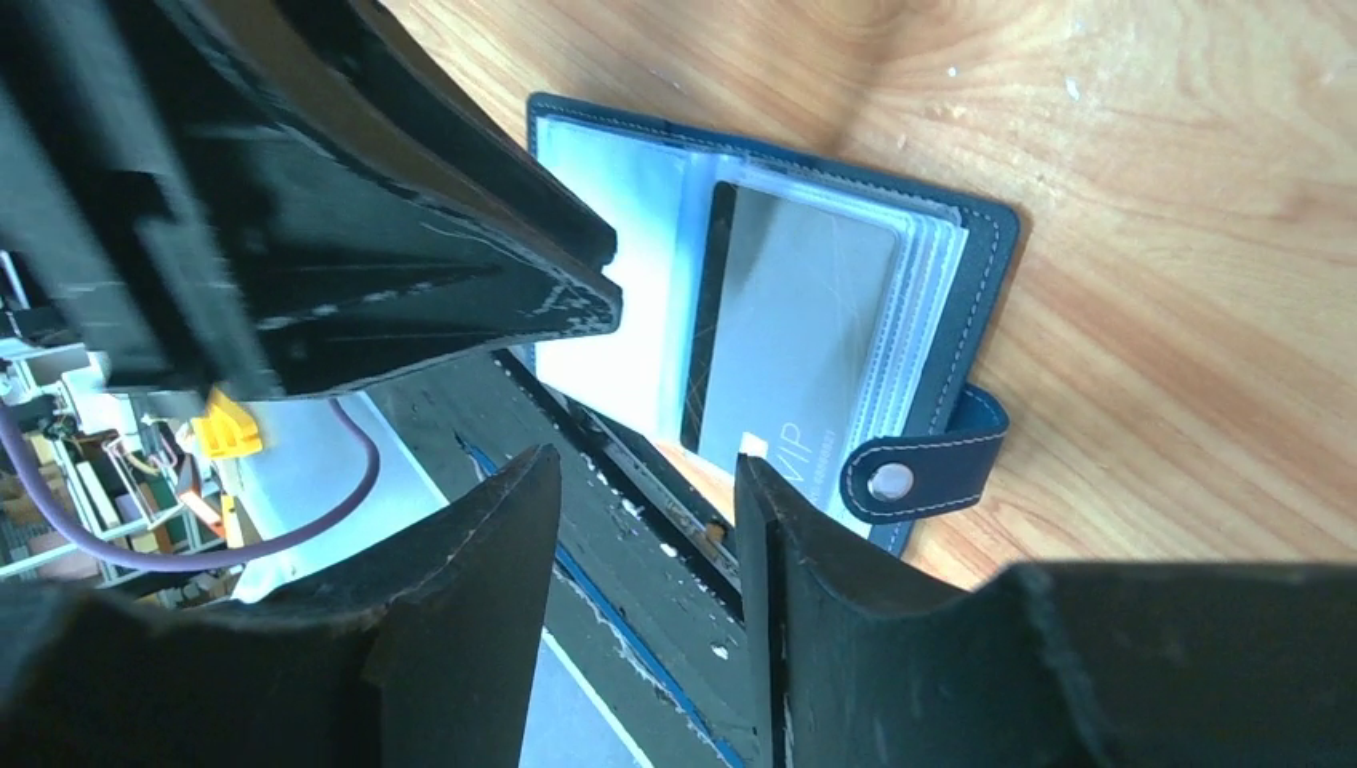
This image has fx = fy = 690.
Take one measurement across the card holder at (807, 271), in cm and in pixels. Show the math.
Physical span ≈ 9.4 cm
Edge pixels: (718, 465), (796, 153)
Span in the image = √((796 − 718)² + (465 − 153)²) = 322 px
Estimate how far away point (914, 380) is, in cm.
16.7
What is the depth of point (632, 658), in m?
0.302
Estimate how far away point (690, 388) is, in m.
0.214
